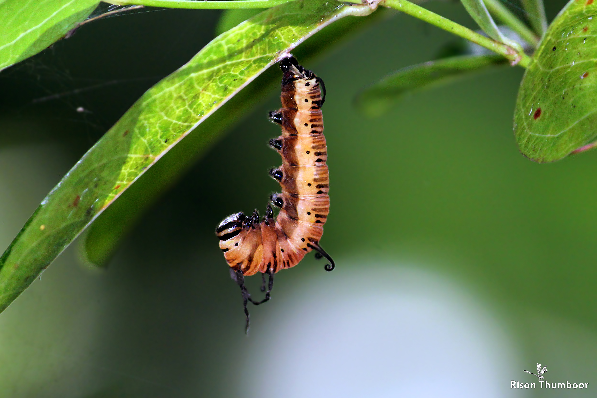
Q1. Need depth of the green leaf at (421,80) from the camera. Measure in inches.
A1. Close to 2.8 inches.

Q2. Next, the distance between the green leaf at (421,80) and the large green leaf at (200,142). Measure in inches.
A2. Roughly 1.3 inches in a straight line.

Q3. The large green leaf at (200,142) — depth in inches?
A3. Around 2.6 inches.

